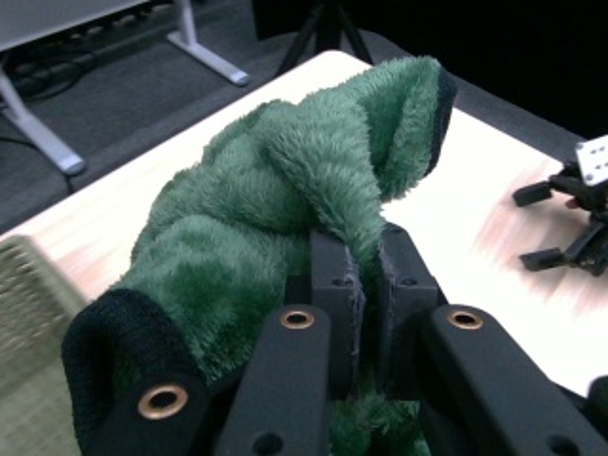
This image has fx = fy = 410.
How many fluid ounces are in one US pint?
16 fluid ounces
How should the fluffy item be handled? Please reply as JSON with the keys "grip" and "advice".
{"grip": "gentle but firm", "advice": "Pinch a thick fold and lift slowly so the soft fabric doesn't slip or snag."}
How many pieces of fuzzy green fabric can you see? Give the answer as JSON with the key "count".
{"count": 1}
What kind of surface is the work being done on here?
It is a light-coloured tabletop with a wood-like look.
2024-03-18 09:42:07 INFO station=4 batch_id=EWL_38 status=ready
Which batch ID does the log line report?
EWL_38
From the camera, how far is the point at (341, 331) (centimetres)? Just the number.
7.9
